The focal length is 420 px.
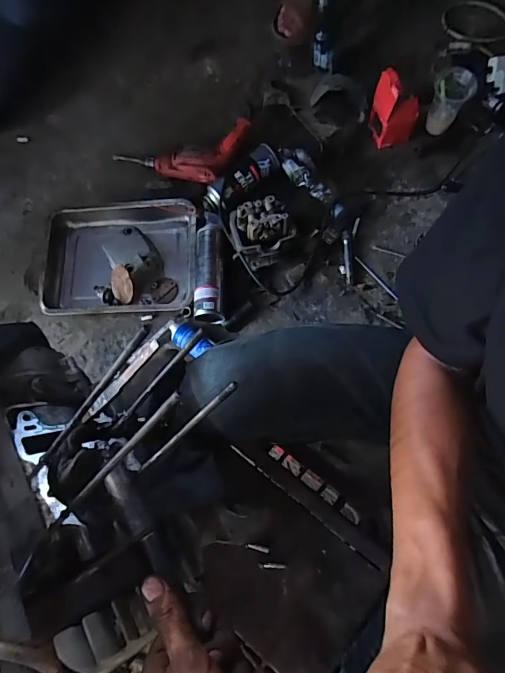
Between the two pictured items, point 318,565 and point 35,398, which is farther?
point 318,565

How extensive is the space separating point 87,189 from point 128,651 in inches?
40.86

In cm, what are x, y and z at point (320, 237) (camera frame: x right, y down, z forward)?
(15.0, -21.6, 92.6)

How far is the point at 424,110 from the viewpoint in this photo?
1027 mm

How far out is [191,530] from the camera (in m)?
0.39

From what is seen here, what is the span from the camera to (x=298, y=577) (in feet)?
1.53

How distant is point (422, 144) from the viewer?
3.217 feet

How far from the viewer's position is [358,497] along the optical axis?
76.1 centimetres

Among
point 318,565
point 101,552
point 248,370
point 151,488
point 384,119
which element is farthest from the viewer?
point 384,119

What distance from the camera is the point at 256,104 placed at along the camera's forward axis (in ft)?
3.20

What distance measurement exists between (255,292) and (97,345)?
1.209 ft

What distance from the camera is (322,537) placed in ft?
1.58

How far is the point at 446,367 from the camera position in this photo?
0.38 metres

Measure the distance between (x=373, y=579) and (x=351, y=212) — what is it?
0.73 meters

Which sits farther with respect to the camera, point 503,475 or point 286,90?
point 286,90

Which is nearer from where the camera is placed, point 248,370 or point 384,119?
point 248,370

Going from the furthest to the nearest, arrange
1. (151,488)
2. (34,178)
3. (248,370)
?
(34,178) > (248,370) > (151,488)

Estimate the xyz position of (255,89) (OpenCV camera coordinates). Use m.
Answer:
(0.007, -0.617, 1.081)

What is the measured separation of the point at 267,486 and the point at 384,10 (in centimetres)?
119.7

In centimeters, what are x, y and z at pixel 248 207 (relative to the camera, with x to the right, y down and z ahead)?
(-0.7, -25.9, 86.1)

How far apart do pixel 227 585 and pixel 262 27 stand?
1.29m

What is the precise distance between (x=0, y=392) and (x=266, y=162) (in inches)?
29.50

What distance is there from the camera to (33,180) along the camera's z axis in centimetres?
108.6
